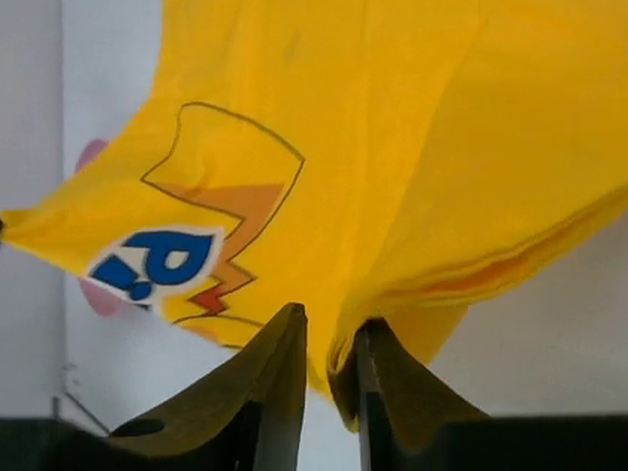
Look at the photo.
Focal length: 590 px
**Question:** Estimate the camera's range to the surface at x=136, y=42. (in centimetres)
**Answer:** Approximately 63.6 centimetres.

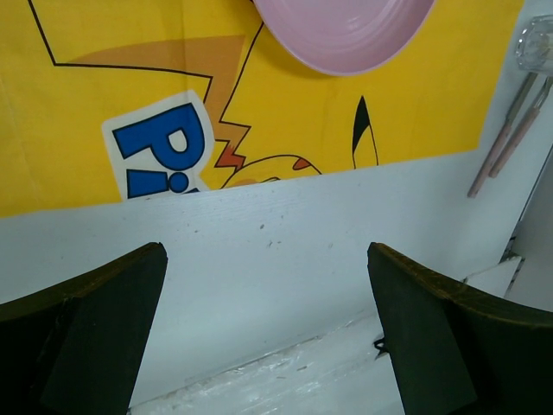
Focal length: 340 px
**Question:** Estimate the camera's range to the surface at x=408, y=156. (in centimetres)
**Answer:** Approximately 41.4 centimetres.

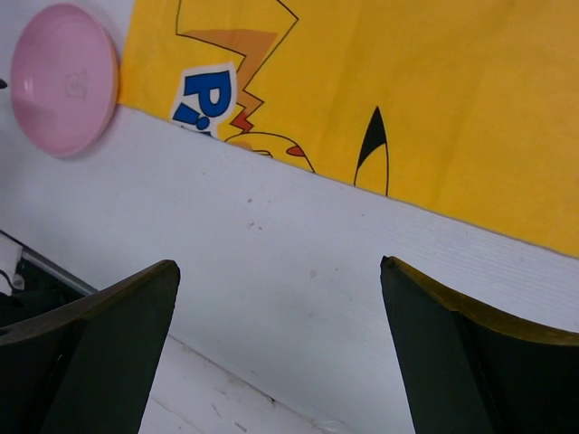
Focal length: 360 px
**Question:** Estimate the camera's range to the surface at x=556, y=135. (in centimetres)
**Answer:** Approximately 29.3 centimetres.

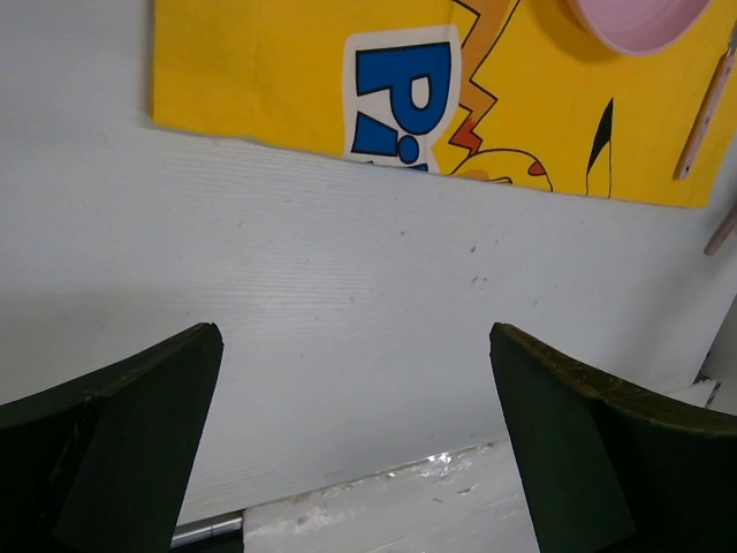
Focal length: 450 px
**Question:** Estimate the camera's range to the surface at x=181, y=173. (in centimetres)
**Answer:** Approximately 22.4 centimetres.

